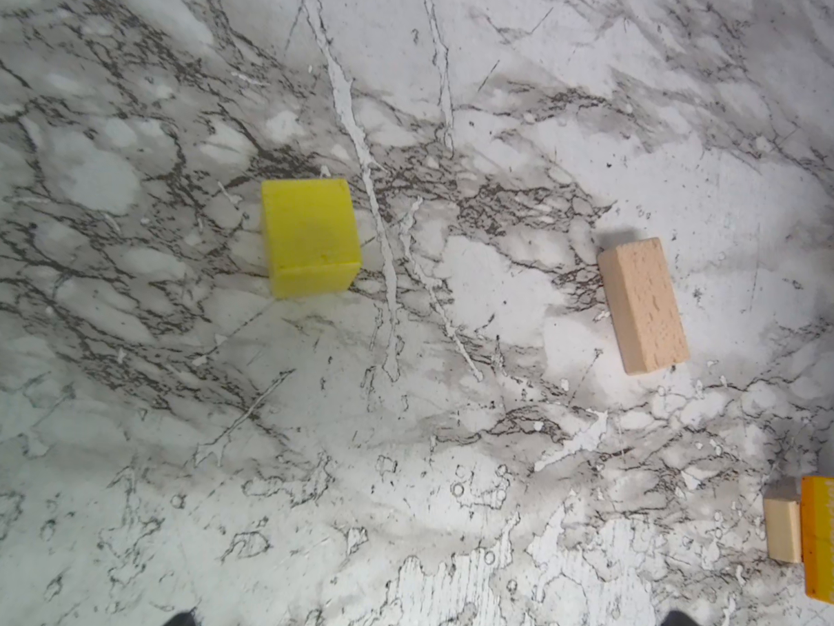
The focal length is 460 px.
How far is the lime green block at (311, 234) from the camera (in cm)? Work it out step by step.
Actual span ≈ 3.1 cm
Edges: (265, 241), (356, 229)
Apparent span = √((356 − 265)² + (241 − 229)²) = 92 px
Distance = focal length × actual span ÷ apparent span = 460 × 3.1 ÷ 92 = 15.5 cm
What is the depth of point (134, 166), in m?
0.166
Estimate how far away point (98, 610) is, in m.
0.150
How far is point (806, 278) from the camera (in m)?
0.288
